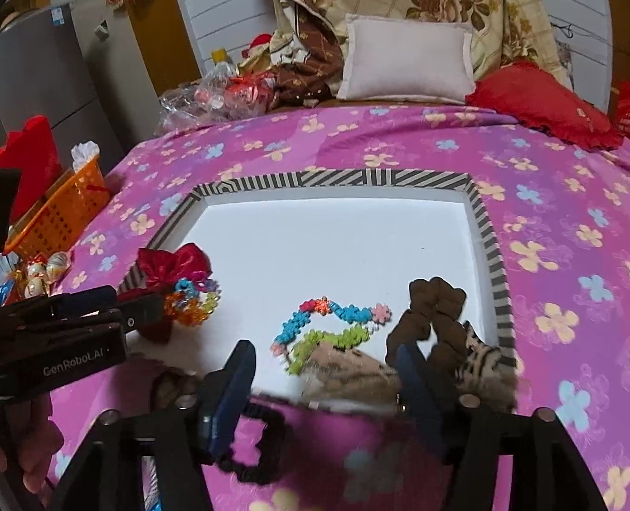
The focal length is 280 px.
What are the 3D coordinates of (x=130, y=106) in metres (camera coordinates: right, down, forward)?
(-1.103, -0.919, 1.230)

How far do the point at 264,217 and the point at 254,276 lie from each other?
0.280ft

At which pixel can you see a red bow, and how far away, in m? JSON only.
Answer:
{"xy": [170, 266], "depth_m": 0.258}

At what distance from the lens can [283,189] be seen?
1.035ft

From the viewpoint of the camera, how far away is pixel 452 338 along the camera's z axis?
0.139 m

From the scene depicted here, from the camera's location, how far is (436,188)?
26.2cm

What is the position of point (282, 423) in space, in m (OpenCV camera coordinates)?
(-0.021, 0.104, 0.150)

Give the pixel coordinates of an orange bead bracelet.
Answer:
(192, 300)

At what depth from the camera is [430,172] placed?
0.253 m

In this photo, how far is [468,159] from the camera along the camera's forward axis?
33.3cm

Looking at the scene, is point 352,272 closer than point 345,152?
Yes

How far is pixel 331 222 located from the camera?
279mm

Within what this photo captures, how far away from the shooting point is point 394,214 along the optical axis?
0.270m

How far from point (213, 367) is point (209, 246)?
5.82 inches

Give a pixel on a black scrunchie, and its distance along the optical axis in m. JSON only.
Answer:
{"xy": [262, 446], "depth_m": 0.127}

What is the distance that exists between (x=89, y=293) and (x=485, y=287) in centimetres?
30.7

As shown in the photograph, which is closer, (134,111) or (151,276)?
(151,276)

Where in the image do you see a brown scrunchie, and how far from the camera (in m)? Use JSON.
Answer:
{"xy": [433, 316], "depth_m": 0.166}

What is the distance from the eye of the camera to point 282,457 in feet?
0.453

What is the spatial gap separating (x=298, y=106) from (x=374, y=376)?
851 millimetres

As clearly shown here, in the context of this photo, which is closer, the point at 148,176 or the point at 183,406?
the point at 183,406
